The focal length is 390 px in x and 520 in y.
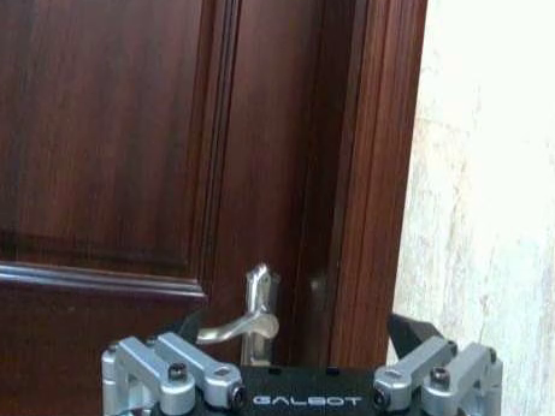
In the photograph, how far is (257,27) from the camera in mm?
487

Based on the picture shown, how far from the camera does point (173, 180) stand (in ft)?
1.562

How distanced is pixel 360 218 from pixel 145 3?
0.311m

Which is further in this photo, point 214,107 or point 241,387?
point 214,107

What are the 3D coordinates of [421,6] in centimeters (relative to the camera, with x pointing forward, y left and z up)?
(42.4, -15.8, 16.6)

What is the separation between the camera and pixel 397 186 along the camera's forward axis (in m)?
0.430

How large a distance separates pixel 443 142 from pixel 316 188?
0.515 ft

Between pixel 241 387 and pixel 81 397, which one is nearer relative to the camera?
pixel 241 387

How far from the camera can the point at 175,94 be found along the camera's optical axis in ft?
1.538

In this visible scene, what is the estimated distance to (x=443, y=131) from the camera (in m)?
0.464

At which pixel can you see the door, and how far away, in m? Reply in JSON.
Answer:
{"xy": [42, 81], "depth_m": 0.431}

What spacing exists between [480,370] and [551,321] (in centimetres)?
49.0

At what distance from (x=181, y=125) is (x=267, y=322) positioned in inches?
8.17

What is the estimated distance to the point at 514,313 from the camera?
0.510 m

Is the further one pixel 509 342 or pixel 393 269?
pixel 509 342

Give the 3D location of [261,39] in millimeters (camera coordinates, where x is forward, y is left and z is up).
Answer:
(490, 19, 161)

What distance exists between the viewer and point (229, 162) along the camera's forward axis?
0.492m

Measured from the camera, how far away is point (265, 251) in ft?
1.682
